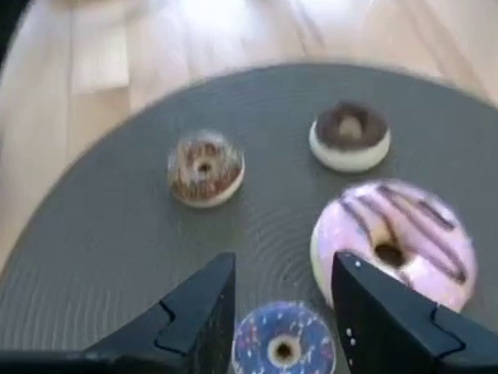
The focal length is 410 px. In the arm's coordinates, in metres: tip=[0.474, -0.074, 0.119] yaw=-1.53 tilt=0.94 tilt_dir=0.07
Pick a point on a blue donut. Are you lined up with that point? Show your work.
Blue donut: at (283, 351)
Where the gripper would land if lowered straight down: (283, 356)
Offset right in the image ≈ 0.000 m
Offset up in the image ≈ 0.002 m
Image right, in the arm's axes = (cos(yaw), sin(yaw)) = (cos(-1.53), sin(-1.53)) = (0.041, -0.999)
Image up, in the arm's axes = (-sin(yaw), cos(yaw)) = (0.999, 0.041)
Move = offset right · image right + offset up · image up = 0.000 · (0.041, -0.999) + 0.002 · (0.999, 0.041) = (0.002, 0.000) m
Target = tip + move = (0.474, -0.074) + (0.002, 0.000) = (0.476, -0.074) m
Distance to move = √(0.002² + 0.000²) = 0.002 m
Lined up (within 0.02 m)? 0.002 < 0.02, so yes
